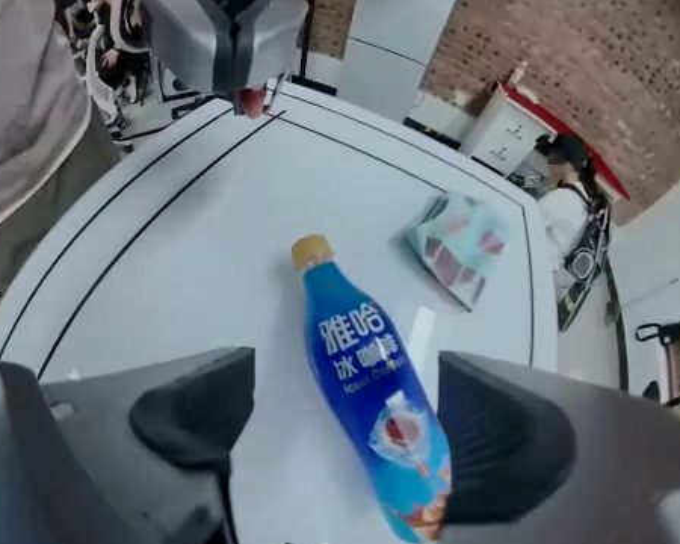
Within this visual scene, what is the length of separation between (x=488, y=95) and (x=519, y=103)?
0.590 metres

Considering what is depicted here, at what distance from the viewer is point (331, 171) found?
0.858 ft

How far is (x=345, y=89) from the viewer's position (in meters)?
1.292

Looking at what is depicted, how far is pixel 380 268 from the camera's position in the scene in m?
0.223

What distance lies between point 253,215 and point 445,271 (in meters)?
0.202

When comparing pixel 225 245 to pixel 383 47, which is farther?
pixel 383 47

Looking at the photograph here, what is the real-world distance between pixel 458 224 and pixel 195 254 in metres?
0.277

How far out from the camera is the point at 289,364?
0.572 ft

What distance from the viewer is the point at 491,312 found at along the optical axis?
228mm

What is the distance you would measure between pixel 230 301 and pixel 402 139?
334mm

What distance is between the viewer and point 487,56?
3.568ft

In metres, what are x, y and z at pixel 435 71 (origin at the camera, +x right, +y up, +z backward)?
(0.807, 1.632, -1.366)

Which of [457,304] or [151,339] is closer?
[151,339]

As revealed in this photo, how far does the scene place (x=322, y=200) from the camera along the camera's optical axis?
24.2 centimetres

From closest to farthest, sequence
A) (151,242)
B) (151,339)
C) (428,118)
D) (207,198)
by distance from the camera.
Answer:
(151,339) → (151,242) → (207,198) → (428,118)

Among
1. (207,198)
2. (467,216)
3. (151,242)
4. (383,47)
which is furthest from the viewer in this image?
(383,47)

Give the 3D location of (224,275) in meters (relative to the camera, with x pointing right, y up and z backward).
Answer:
(-0.102, -0.005, -0.190)

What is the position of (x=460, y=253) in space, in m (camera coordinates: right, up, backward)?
(0.128, 0.018, -0.226)

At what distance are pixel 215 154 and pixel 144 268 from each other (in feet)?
0.526

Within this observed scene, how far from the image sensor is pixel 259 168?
243 millimetres

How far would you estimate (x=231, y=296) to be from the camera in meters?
0.185

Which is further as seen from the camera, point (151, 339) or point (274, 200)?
point (274, 200)

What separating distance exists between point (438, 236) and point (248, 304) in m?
0.197
